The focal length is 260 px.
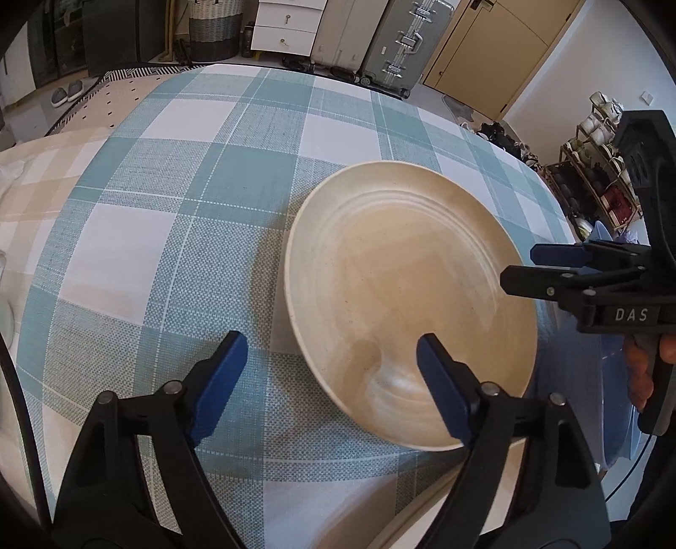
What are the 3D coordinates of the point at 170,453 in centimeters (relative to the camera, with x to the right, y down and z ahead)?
(-4.0, 4.8, 4.2)

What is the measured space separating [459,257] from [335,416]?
16.3 cm

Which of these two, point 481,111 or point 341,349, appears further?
point 481,111

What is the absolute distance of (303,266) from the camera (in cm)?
15.4

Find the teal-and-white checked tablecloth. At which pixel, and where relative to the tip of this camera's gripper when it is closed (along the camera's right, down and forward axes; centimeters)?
(178, 203), offset (-11.5, -8.0, 3.8)

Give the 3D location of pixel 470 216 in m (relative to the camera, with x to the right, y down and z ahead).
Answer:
(0.133, -0.044, 0.218)

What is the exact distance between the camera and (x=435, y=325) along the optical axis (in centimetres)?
17.7

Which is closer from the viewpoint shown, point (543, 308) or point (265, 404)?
point (265, 404)

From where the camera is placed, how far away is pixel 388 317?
0.169 m

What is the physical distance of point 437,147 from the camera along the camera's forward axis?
0.310m

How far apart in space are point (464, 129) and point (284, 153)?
1.185ft

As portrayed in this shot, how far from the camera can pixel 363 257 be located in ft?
0.595

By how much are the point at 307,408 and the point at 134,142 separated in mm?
278

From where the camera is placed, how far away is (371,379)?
14.5 centimetres

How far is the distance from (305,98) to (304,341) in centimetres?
28.7

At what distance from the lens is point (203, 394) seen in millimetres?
69

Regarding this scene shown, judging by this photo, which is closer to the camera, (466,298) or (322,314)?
(322,314)

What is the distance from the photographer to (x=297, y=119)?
0.821 feet

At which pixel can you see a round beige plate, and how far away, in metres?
[406, 287], 0.183 metres
